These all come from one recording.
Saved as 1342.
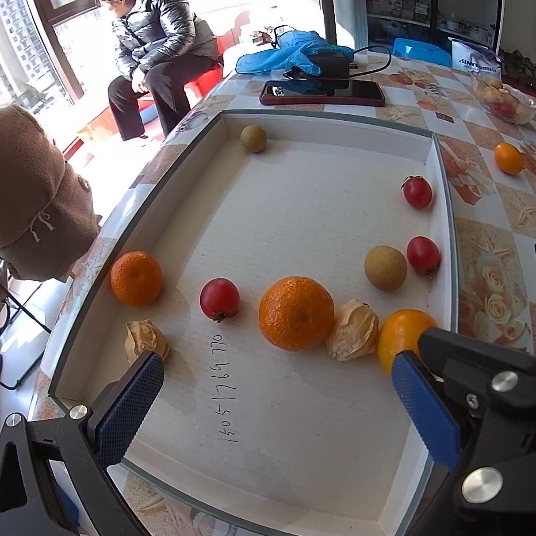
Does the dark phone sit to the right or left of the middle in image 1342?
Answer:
right
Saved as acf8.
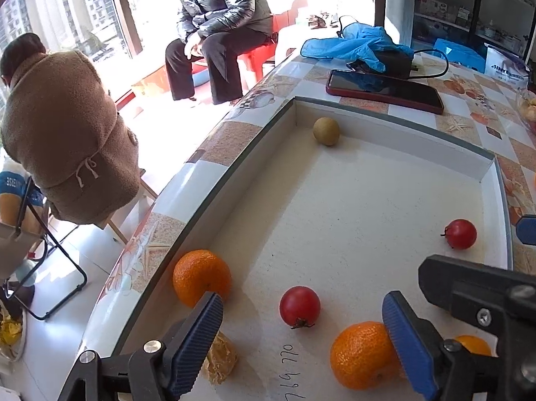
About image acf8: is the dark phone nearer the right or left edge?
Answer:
right
